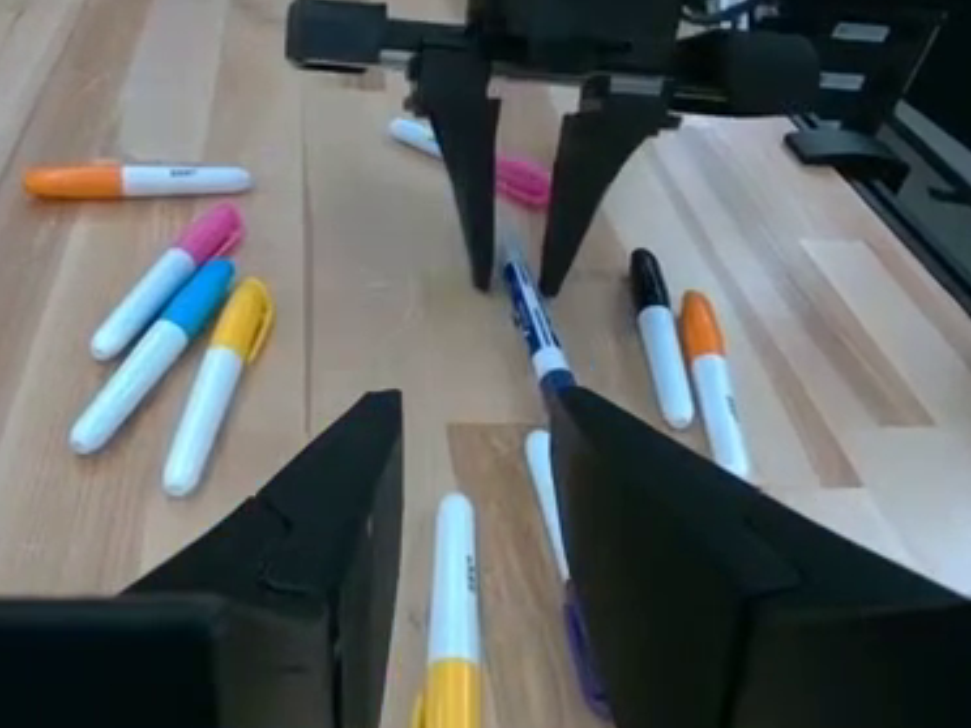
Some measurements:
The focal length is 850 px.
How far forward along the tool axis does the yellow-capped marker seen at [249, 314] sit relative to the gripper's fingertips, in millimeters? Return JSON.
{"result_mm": 164}
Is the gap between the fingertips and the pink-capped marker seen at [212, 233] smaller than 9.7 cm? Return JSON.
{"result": false}
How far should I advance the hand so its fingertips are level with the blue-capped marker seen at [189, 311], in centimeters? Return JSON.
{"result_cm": 16.1}
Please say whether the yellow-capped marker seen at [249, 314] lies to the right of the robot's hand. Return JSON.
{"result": false}
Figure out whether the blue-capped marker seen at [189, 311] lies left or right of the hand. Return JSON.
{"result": "left"}
